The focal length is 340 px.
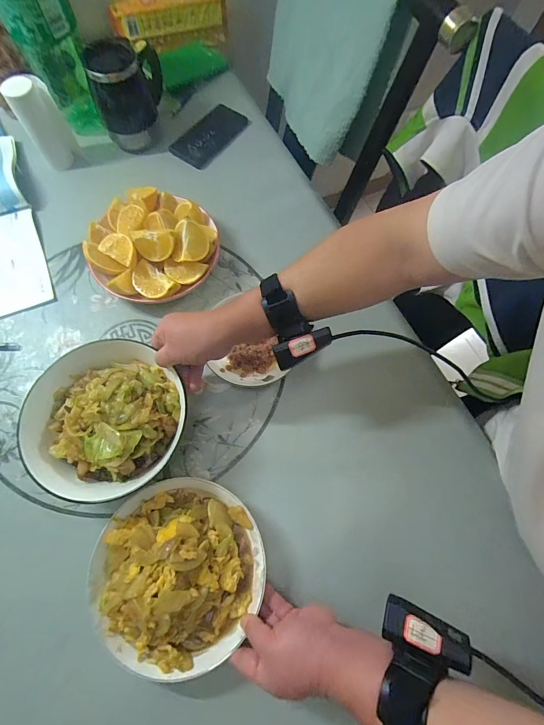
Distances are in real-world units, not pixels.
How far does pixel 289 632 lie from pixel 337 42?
0.938 metres

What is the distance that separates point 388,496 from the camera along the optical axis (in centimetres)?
46.0

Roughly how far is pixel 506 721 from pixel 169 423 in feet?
1.307

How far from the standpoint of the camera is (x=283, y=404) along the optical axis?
491mm

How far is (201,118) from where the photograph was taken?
2.166 ft

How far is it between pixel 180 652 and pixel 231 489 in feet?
0.571

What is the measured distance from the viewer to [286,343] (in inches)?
15.27

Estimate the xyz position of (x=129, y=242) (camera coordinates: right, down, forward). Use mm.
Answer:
(-204, -172, 485)

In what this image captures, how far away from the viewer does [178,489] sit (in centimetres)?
42.7

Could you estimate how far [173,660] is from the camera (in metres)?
0.358

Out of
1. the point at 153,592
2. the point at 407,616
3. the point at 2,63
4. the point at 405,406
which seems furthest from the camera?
the point at 2,63

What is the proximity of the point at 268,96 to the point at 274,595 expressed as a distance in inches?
39.49

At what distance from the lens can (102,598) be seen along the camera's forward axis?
0.373 meters

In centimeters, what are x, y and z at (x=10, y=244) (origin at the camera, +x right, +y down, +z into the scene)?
(-42.7, -19.3, 55.1)

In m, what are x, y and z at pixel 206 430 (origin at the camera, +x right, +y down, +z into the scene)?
(-0.093, 0.096, 0.477)

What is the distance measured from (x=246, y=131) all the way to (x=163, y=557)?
71.8 centimetres

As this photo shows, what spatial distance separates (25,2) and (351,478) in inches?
30.84

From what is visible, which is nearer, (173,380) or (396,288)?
(396,288)

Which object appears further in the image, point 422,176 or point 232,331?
point 422,176

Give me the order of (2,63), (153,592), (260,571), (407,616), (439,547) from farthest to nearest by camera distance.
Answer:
(2,63)
(439,547)
(260,571)
(153,592)
(407,616)

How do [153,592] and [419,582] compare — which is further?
[419,582]

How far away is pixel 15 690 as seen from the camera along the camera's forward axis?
41.3 centimetres

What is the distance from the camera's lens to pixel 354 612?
0.396 metres
